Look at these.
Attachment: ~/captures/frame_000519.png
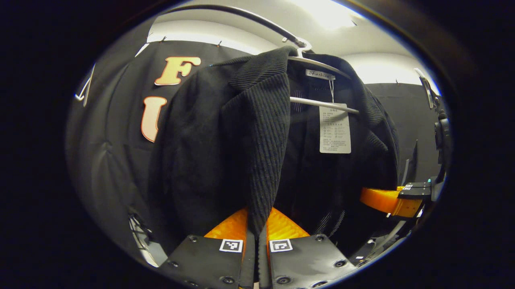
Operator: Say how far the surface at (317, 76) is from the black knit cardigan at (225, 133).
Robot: 19 cm
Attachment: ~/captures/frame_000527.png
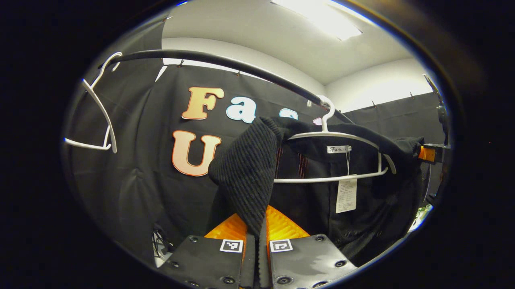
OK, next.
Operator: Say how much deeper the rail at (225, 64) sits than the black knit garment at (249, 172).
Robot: 3 cm
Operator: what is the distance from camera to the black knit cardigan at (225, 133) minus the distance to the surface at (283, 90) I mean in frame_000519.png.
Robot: 3 cm
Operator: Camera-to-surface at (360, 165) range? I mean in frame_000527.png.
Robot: 19 cm
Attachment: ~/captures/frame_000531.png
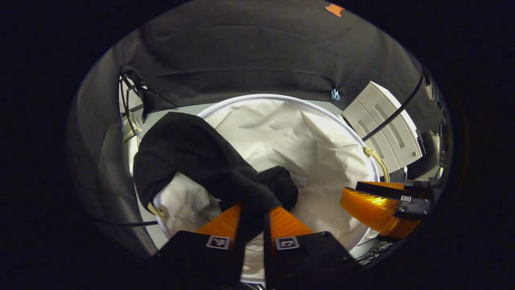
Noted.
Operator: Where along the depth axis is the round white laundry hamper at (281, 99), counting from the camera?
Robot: 24 cm
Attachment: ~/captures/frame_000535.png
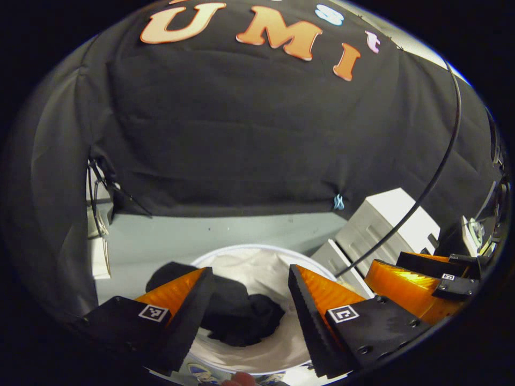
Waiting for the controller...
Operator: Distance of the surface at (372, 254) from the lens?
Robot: 49 cm
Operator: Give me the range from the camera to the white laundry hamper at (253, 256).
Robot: 43 cm
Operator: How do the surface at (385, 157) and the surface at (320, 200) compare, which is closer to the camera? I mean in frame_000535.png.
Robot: The surface at (385, 157)
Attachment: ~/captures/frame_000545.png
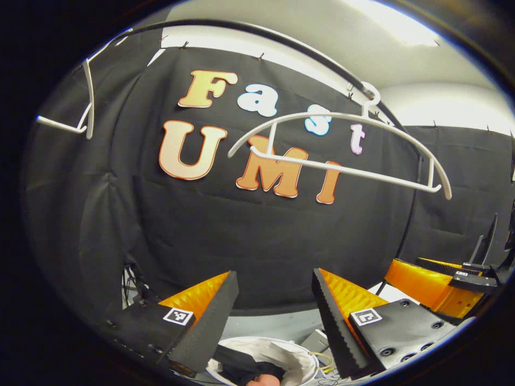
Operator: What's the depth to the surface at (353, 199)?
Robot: 93 cm
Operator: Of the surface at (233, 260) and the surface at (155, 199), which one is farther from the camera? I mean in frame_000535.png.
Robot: The surface at (155, 199)
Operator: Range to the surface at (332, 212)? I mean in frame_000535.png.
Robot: 133 cm
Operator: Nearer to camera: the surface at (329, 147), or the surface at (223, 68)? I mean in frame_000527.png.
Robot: The surface at (329, 147)
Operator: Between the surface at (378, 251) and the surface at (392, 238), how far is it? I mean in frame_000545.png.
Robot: 15 cm
